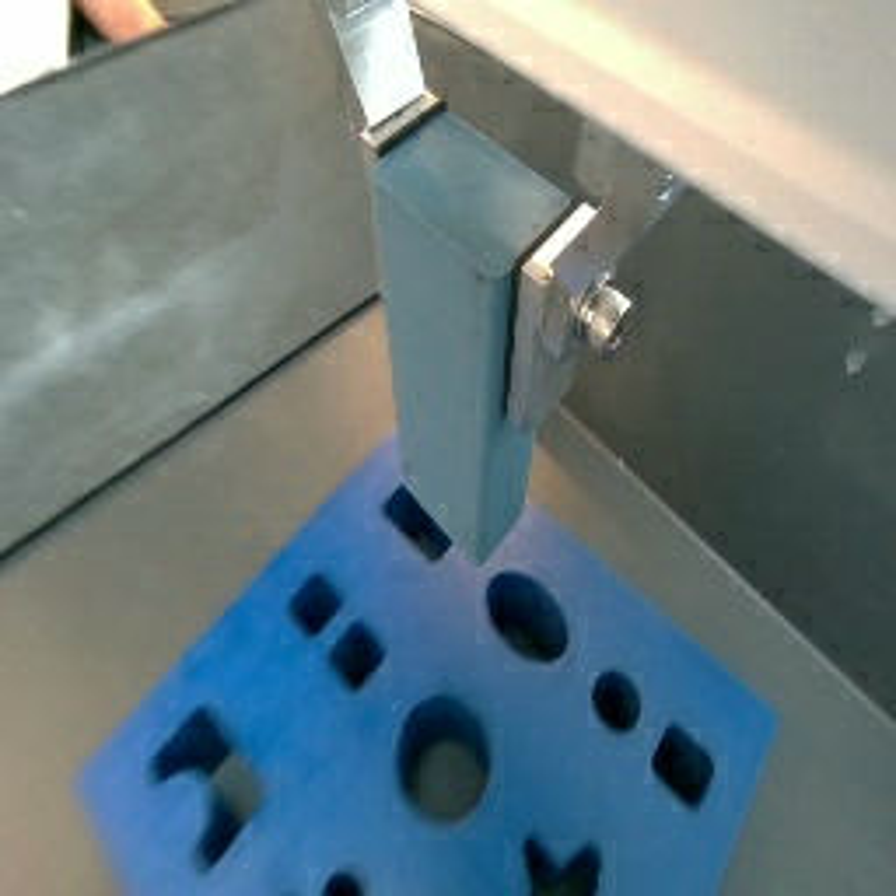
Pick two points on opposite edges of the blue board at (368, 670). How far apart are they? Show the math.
Actual size ≈ 26.2 cm
Edge pixels: (173, 670), (722, 670)
Size in the image = 722 − 173 = 549 px
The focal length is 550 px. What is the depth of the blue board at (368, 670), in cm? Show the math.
Distance from the camera = focal length × actual size / size in the image = 550 × 26.2 / 549 = 26.2 cm
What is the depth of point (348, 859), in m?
0.221
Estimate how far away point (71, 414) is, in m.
0.378
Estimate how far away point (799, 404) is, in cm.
28.0
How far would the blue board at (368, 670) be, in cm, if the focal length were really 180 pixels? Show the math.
Distance from the camera = focal length × actual size / size in the image = 180 × 26.2 / 549 = 8.6 cm
